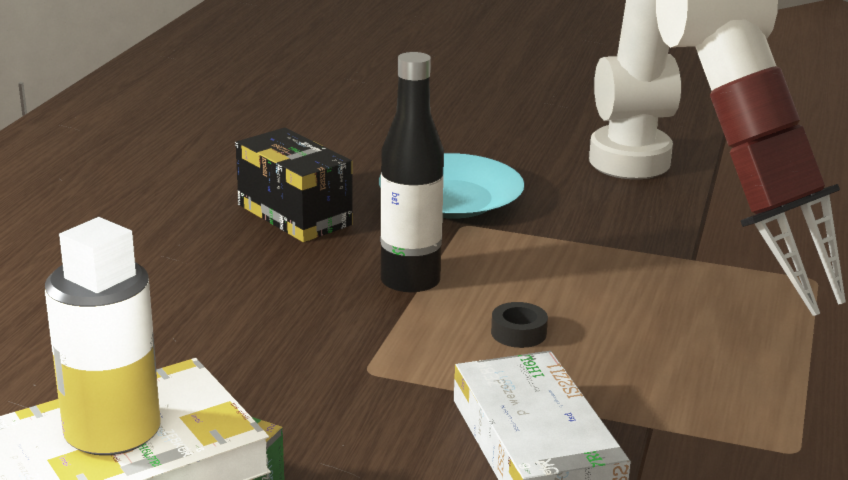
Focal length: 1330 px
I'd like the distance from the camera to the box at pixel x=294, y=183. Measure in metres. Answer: 1.38
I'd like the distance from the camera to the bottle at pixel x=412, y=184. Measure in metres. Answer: 1.26
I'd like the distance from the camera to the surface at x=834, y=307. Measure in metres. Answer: 2.88
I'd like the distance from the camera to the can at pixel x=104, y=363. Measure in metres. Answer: 0.86
